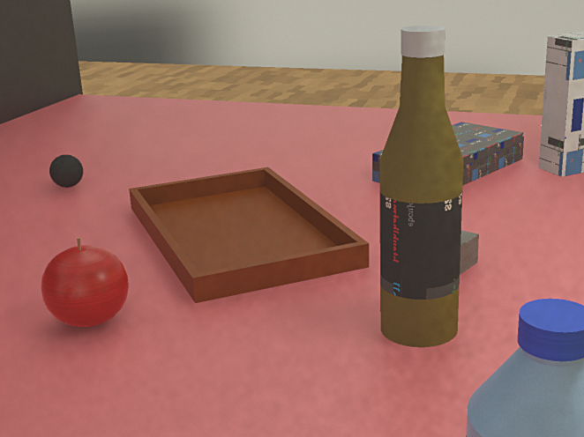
Estimate the distance between the camera and pixel (558, 347). Reply in plain English. Answer: Approximately 330 mm.
Compute the norm of the vector from the bottle at pixel (421, 202) to the tray at pixel (244, 233). Reply in plain English. Answer: Best guess: 300 mm.
How far away does pixel (158, 193) sit from the point where this was shot? Reply in plain English. Answer: I'd say 952 mm.
Estimate the camera's range to the tray at pixel (244, 233). Reply in plain English. Answer: Its depth is about 859 mm.
Quick one: the bottle at pixel (421, 202) or pixel (113, 242), which is farther out from the camera? Reply in plain English. Answer: Probably pixel (113, 242).
What's the front-to-back distance from pixel (215, 277) to pixel (7, 4), relative to the camera? Reply in plain English. Answer: It's 628 mm deeper.
Estimate the distance between the camera and pixel (353, 196). Reply in plain English. Answer: 960 mm or so.
Distance of pixel (461, 252) from the lens? Reply in plain English. Answer: That's 745 mm.
